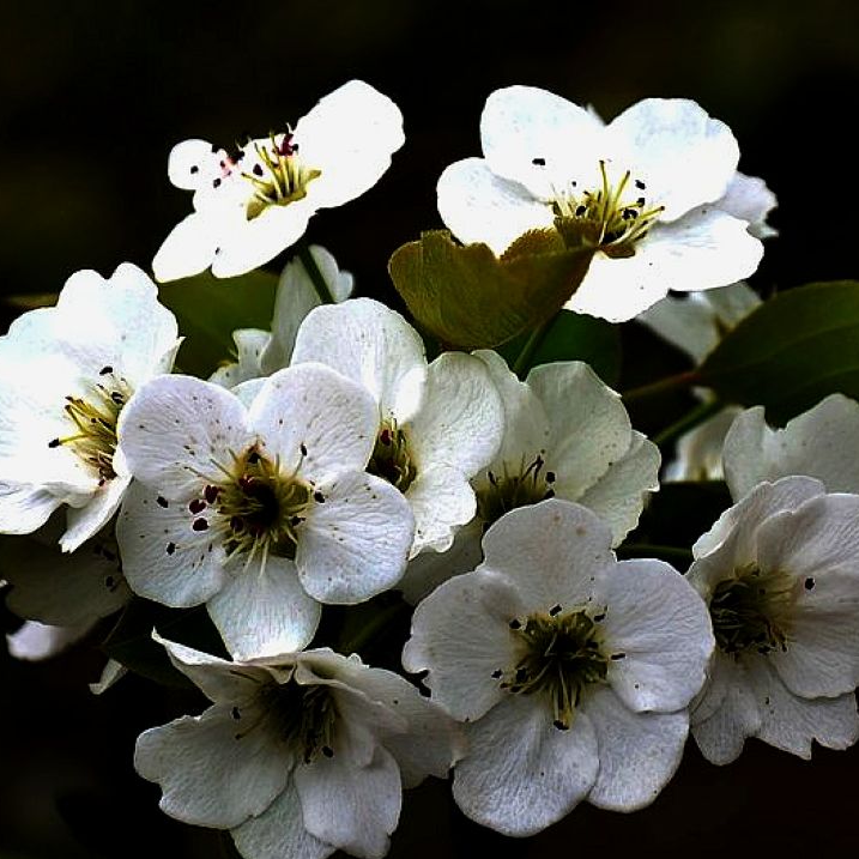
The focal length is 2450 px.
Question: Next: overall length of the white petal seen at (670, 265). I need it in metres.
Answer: 0.019 m.

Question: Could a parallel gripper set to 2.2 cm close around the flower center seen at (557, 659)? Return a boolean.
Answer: True

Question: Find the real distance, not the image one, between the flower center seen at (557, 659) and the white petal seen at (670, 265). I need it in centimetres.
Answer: 4.1 cm.

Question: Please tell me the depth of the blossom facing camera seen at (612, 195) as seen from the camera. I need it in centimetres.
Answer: 25.5 cm.

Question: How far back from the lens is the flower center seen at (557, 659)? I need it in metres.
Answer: 0.233 m.

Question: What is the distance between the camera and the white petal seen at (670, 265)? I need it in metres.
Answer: 0.241 m.

